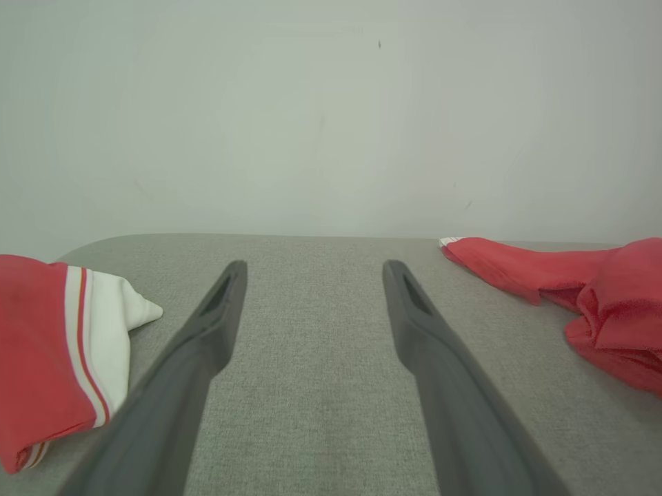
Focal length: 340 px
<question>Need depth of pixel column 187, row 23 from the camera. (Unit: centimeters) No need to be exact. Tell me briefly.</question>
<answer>Approximately 49 centimetres.</answer>
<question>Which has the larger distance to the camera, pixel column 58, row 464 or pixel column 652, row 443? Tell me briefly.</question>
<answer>Farther: pixel column 652, row 443</answer>
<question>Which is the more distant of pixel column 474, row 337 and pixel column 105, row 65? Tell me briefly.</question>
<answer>Looks like pixel column 105, row 65.</answer>
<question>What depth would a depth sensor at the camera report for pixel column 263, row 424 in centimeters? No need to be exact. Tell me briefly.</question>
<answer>21 centimetres.</answer>
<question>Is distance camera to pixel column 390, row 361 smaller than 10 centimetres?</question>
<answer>No.</answer>
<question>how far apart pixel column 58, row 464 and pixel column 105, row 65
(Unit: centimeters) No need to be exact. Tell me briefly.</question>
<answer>Roughly 56 centimetres in a straight line.</answer>
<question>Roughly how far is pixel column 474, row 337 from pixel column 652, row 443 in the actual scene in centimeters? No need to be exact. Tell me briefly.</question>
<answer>Roughly 12 centimetres in a straight line.</answer>
